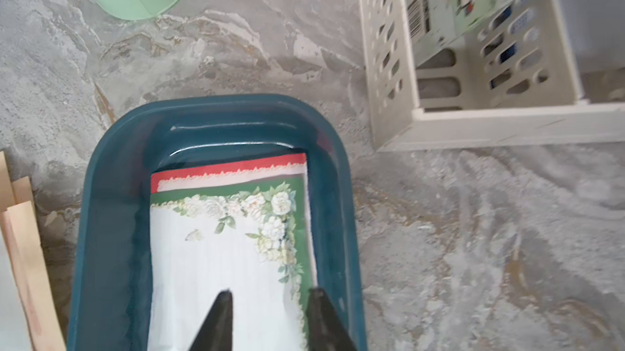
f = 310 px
left or right the red-edged sheet seen at (231, 168) ... left
the organiser seen at (387, 48) left or right of hand ... right
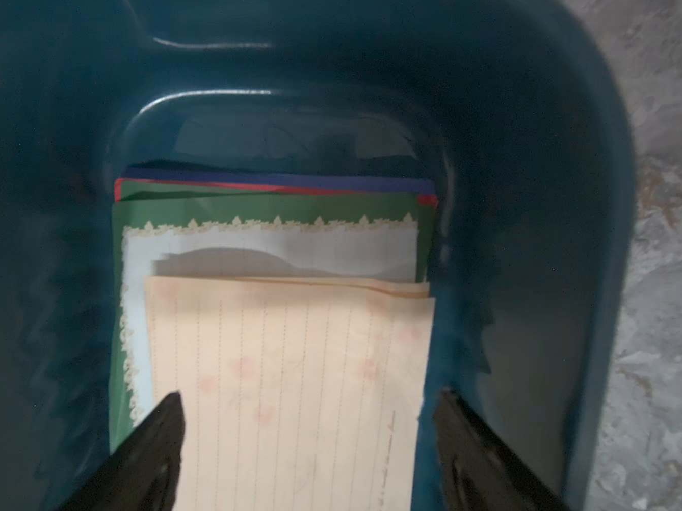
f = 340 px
left or right the green-bordered white sheet seen at (268, 241) ... left
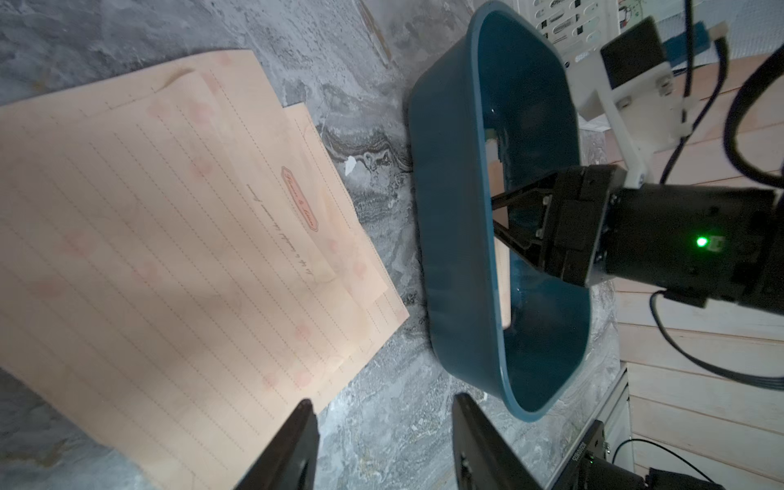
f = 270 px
left or right the storage box seen at (449, 263) ... right
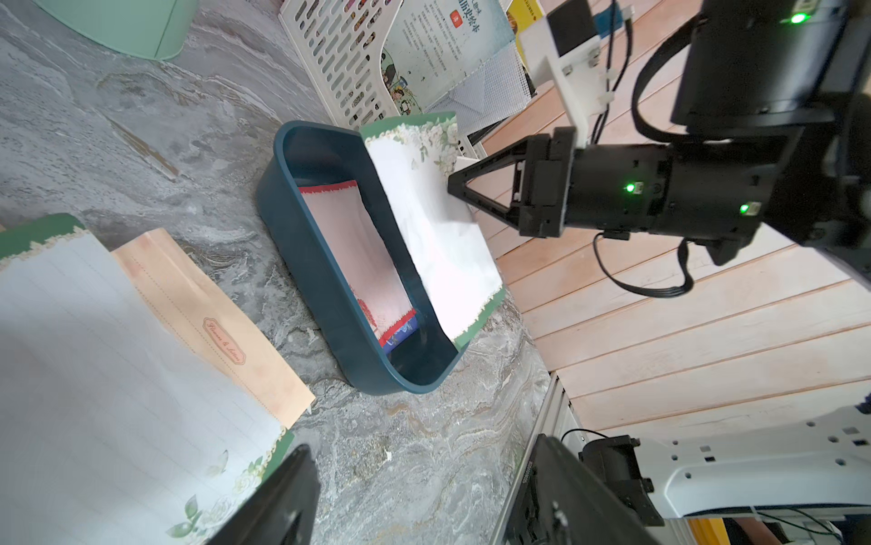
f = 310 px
left or right the red-bordered sheet seen at (353, 250) ... left
